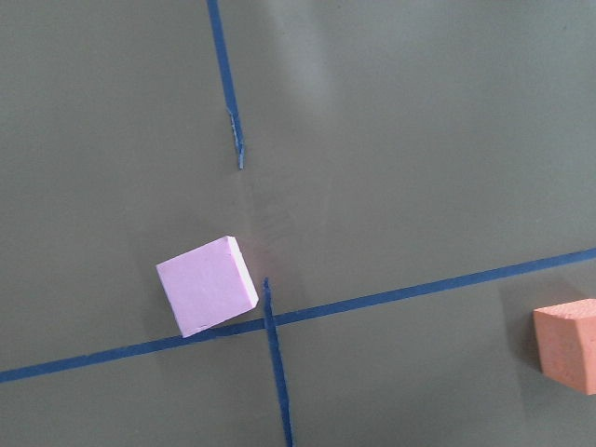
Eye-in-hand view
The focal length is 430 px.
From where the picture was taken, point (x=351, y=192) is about 16.3 in away.
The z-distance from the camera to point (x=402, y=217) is 16.4 in.
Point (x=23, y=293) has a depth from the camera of 15.3 in.
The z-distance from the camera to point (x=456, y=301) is 16.3 in.
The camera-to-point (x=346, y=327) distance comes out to 16.0 in.
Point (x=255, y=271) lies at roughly 15.9 in from the camera.
